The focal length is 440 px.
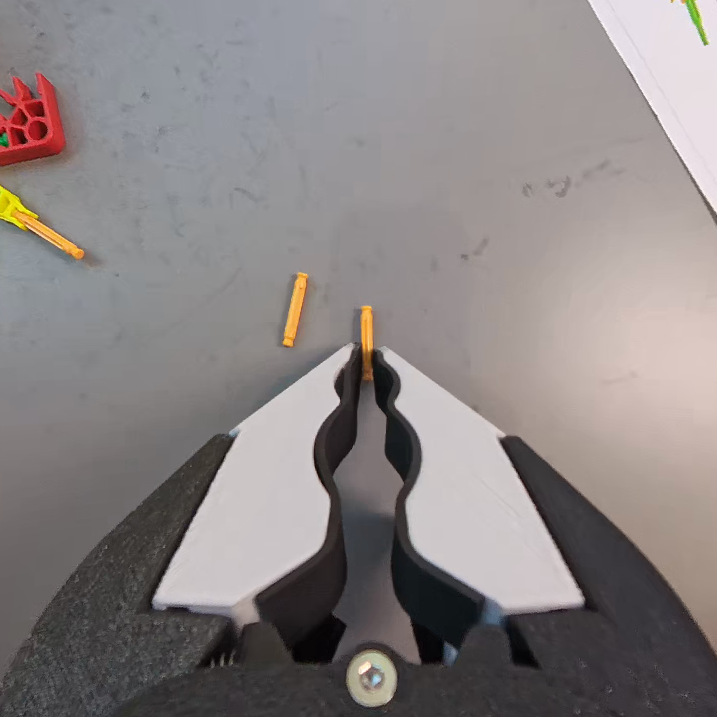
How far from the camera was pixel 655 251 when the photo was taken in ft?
0.519

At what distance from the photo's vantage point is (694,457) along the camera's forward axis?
0.497 ft

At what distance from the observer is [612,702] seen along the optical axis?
0.048 m

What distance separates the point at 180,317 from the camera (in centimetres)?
15.7

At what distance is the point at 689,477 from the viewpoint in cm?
15.1

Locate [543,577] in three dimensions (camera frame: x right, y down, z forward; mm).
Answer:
(29, 34, 63)

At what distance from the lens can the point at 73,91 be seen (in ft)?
0.539

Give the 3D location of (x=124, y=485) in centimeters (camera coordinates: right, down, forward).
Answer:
(-8.1, 4.6, 15.2)

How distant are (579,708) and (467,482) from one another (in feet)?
0.132

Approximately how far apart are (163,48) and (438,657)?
0.766 feet

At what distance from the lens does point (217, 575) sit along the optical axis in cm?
6.5

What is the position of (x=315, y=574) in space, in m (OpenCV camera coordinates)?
(-0.007, 0.035, 0.066)

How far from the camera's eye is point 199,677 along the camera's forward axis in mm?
49

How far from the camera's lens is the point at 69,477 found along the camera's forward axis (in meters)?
0.152
